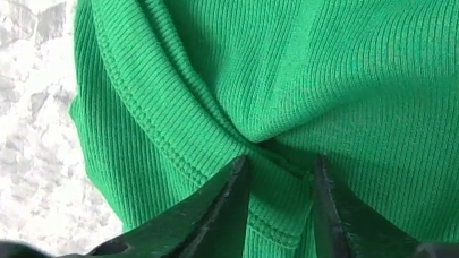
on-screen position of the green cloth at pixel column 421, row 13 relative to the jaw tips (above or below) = above
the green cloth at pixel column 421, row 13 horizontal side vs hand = right
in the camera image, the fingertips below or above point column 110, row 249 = above
